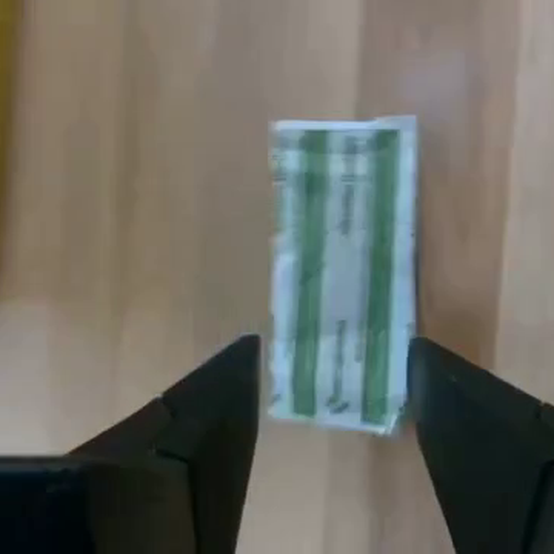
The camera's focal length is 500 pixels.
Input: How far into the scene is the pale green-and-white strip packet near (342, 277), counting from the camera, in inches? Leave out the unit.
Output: 6
